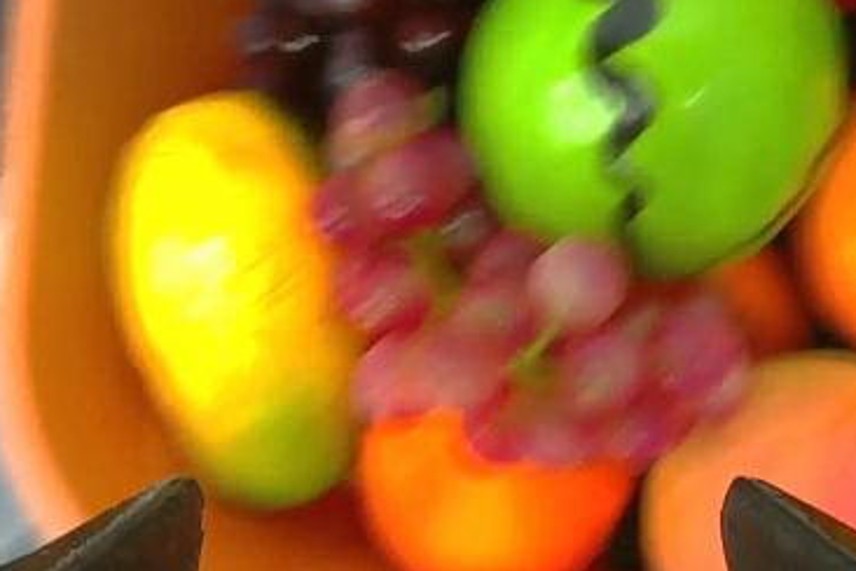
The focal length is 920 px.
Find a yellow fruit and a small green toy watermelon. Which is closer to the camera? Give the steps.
Yellow fruit: pixel (239, 342), depth ≈ 22.3 cm
Small green toy watermelon: pixel (656, 64), depth ≈ 17.6 cm
Comparison: 17.6 < 22.3
Closer: small green toy watermelon
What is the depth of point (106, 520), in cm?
12.2
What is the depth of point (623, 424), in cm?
19.6
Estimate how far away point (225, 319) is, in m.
0.22
